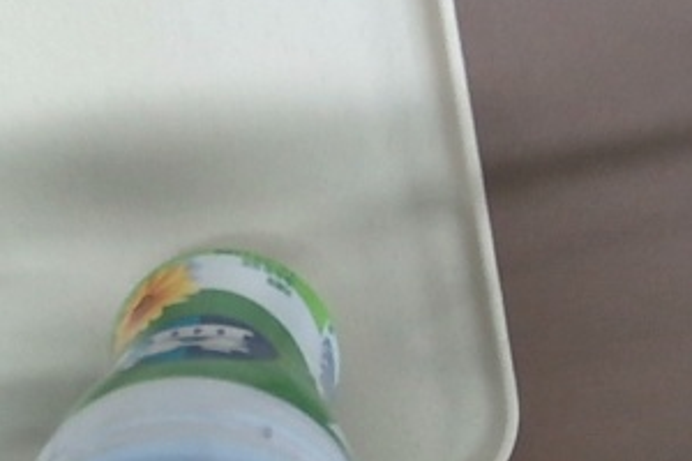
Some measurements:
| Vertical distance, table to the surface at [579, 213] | 0.0 inches |
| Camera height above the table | 9.1 inches |
